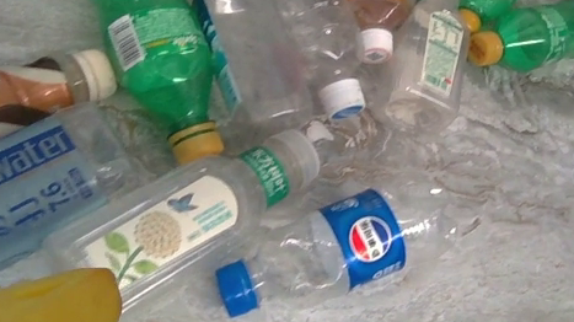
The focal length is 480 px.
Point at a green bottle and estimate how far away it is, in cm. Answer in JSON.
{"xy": [155, 43], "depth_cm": 29.0}
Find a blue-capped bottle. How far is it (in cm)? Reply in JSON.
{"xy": [376, 234], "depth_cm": 29.5}
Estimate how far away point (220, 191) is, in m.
0.270
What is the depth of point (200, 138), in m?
0.300
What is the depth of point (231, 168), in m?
0.286
